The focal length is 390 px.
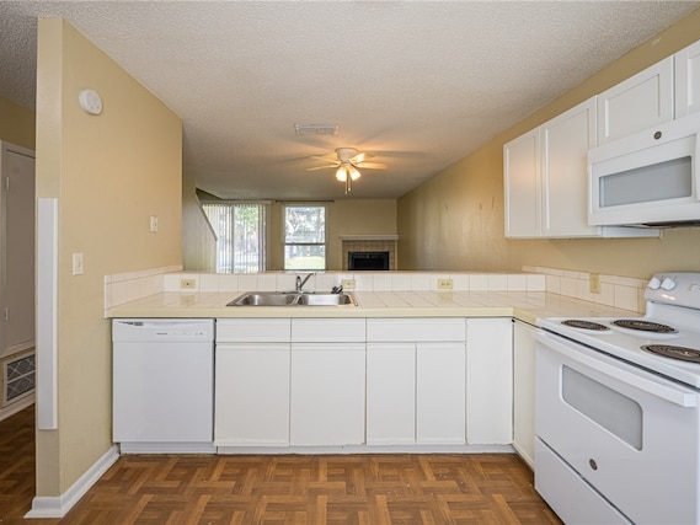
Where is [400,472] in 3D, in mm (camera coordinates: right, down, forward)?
(262, 1094, 2024)

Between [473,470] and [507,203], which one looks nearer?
[473,470]

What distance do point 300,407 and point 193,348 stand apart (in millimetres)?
660

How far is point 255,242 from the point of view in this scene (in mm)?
7630

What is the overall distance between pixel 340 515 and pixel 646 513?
113 centimetres

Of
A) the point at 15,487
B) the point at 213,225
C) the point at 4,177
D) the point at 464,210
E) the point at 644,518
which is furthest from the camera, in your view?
the point at 213,225

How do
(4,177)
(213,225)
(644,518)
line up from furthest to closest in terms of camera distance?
(213,225)
(4,177)
(644,518)

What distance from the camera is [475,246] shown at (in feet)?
13.4

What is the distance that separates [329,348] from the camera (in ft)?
6.92

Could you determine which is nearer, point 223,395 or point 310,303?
point 223,395

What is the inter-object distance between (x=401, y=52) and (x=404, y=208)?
17.8 ft

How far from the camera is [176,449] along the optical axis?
2.17m

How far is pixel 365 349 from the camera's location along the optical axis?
2121mm

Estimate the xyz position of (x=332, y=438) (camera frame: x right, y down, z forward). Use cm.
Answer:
(-10, 96, 212)

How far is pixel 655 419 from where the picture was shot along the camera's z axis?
1.16 metres

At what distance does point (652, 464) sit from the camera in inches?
46.0

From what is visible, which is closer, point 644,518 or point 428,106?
point 644,518

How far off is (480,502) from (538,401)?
0.54 metres

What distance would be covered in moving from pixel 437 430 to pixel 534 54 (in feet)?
6.77

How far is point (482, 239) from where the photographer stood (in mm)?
3869

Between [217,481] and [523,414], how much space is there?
162 centimetres

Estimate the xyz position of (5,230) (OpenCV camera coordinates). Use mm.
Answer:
(-2332, -217, 2593)

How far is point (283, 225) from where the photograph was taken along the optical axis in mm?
7712
